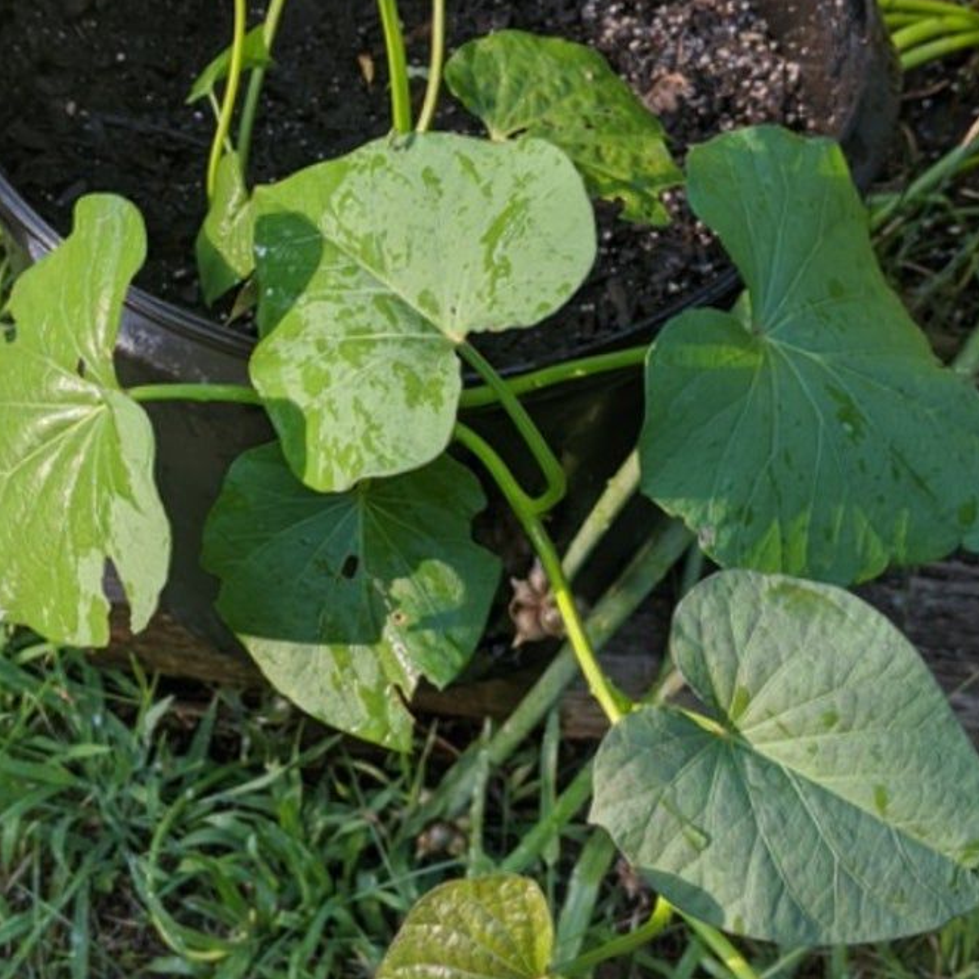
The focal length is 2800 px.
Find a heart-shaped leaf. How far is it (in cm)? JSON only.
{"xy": [824, 390], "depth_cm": 85.7}
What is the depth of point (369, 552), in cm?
90.2
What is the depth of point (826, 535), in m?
0.85
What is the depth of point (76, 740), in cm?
108.7
